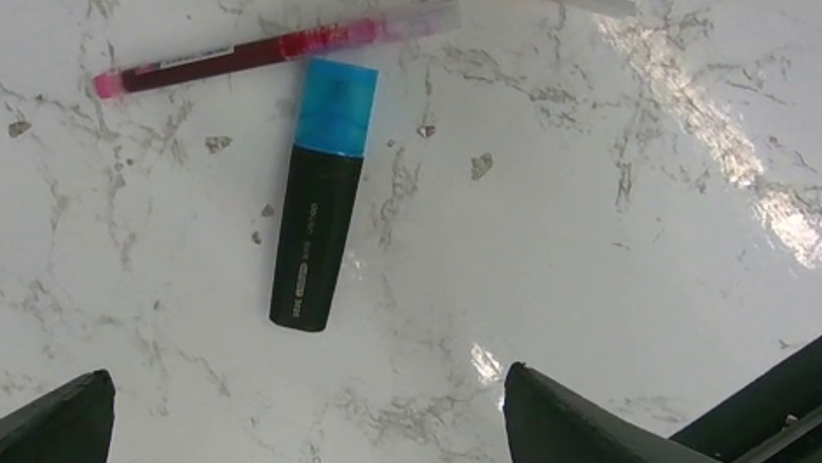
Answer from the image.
Should the jaws be shifted right to match up with the blue cap? Return JSON. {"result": true}
How much further along its pointing direction must the tool tip go to reach the level of the blue cap? Use inches. Return JSON. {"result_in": 5.2}
